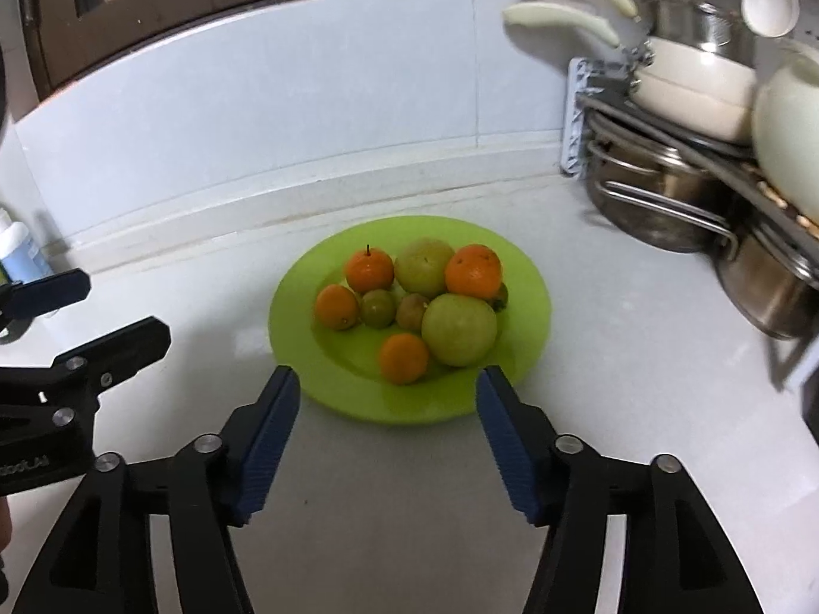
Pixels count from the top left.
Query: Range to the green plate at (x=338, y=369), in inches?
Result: 9.6 inches.
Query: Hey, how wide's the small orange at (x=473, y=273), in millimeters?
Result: 38 millimeters.
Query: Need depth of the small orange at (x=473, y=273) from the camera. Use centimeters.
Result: 23.6 centimeters.
